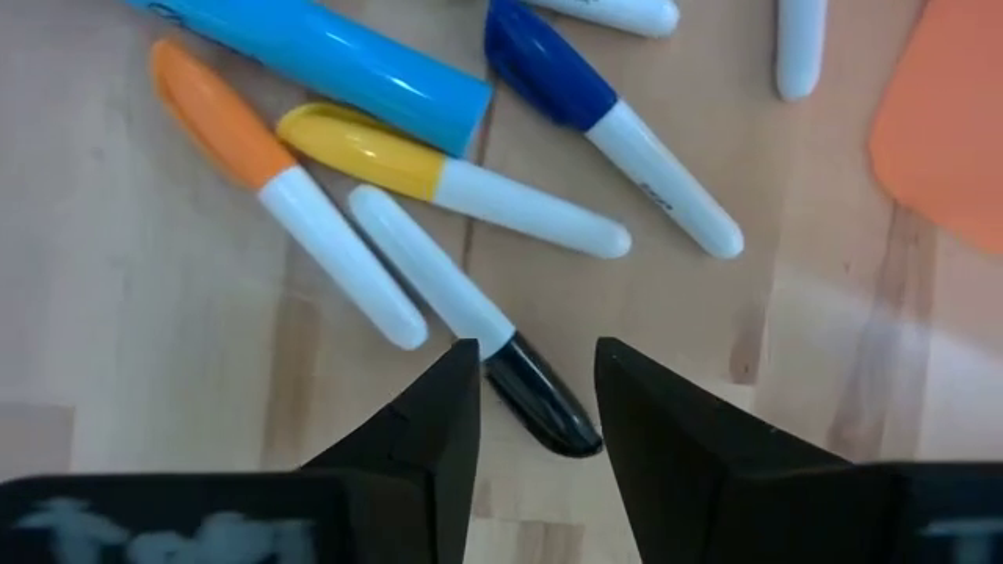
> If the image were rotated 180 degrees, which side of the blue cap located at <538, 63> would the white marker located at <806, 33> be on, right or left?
left
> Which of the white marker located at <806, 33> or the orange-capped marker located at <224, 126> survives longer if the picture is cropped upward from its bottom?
the white marker
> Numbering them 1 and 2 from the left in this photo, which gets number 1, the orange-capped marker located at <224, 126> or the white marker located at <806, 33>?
the orange-capped marker
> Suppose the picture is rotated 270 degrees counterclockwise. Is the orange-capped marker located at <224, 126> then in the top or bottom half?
top
